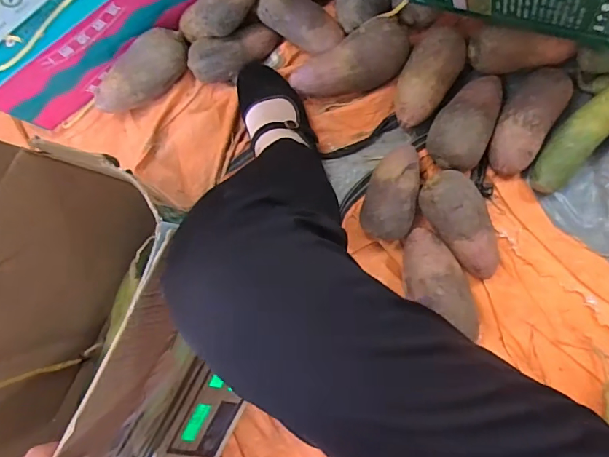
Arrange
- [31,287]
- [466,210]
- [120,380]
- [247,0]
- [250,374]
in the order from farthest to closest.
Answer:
[247,0]
[466,210]
[31,287]
[120,380]
[250,374]

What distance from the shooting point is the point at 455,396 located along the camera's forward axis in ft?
0.959

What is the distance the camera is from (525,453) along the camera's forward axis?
0.284 metres

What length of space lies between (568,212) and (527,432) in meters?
0.432

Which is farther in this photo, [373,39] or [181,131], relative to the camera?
[181,131]

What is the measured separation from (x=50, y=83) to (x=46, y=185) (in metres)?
0.383

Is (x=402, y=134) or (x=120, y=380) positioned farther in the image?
(x=402, y=134)

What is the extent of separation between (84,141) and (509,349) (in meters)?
0.715

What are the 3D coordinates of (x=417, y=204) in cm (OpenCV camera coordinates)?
(15.5, -3.2, 62.1)

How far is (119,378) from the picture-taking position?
13.72 inches

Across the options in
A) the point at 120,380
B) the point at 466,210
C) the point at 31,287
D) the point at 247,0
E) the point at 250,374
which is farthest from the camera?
the point at 247,0

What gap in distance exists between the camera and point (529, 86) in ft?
2.000

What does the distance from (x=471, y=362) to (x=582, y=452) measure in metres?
0.085

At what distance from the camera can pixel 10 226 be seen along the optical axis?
1.238ft

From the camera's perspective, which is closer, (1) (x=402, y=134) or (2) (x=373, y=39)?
(2) (x=373, y=39)

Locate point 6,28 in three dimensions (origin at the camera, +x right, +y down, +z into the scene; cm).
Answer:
(-41.3, -27.8, 63.0)

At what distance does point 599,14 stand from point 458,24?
0.208 m

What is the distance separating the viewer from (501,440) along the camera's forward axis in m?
0.287

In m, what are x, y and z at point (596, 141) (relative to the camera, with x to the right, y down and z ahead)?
(0.374, -0.111, 0.581)

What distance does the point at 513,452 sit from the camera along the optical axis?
0.935ft

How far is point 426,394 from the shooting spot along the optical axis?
29.3 cm

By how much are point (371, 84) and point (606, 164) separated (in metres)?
0.335

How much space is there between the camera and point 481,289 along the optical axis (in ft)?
2.049
